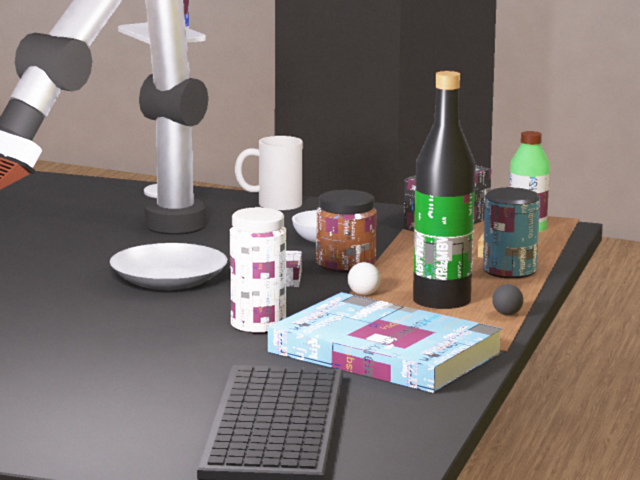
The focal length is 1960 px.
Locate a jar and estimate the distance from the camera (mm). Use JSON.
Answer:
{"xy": [258, 269], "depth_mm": 2408}

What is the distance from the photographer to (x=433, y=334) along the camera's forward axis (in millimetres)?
2346

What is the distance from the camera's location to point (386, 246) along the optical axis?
2.79 m

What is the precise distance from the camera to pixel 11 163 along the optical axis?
2.50 metres

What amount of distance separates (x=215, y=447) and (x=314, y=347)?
310mm

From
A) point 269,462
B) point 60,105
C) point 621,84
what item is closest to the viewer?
point 269,462

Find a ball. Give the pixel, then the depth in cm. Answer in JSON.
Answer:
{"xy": [364, 278], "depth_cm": 255.7}

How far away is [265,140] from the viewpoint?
2989 mm

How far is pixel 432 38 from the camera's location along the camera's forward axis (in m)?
3.90

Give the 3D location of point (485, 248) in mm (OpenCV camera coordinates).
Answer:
(224, 12, 2663)

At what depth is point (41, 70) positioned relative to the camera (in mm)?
2528

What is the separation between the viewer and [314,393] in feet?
7.26

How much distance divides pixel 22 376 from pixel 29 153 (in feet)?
1.11

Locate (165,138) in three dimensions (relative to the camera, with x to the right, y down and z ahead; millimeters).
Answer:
(-222, -146, 2818)

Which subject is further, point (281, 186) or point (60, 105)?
point (60, 105)

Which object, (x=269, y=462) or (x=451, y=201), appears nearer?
(x=269, y=462)

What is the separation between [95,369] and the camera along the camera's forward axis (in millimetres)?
2319

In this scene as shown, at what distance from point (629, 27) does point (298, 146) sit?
250.7 cm

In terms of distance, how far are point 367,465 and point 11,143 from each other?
0.73 meters
